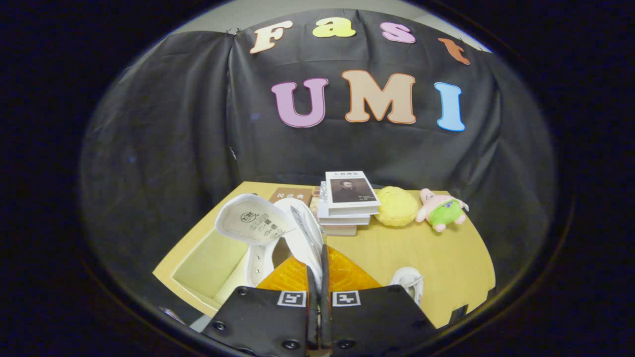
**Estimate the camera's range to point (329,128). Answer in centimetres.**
84 centimetres.

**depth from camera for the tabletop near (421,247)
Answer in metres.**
0.42 metres.

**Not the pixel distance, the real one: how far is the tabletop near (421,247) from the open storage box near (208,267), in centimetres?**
63 centimetres.

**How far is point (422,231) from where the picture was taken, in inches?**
19 inches.

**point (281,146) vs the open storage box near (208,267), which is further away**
Point (281,146).

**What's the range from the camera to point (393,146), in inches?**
31 inches.

